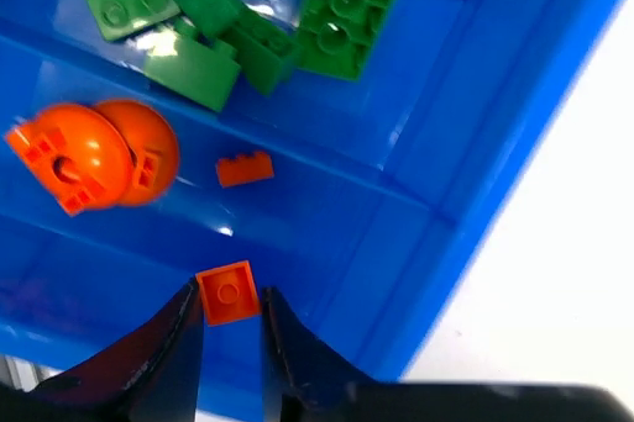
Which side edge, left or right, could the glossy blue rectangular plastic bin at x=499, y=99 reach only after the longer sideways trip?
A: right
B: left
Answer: B: left
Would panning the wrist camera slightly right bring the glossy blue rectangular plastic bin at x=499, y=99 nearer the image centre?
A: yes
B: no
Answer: A: yes
